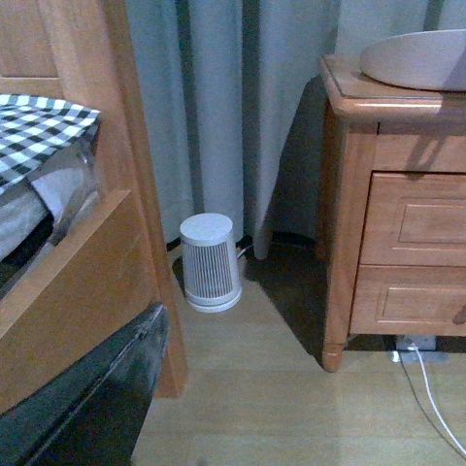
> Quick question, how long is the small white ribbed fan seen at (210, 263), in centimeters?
I'd put the small white ribbed fan seen at (210, 263) at 22.1 cm.
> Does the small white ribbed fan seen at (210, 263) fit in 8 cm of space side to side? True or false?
false
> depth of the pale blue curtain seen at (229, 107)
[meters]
Its depth is about 0.763 m.
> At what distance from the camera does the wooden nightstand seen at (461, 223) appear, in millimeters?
That's 517 mm.
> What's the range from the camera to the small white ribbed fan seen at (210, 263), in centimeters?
Approximately 81.1 cm.
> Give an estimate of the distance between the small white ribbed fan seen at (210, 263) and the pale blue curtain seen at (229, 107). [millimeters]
Close to 318 mm.
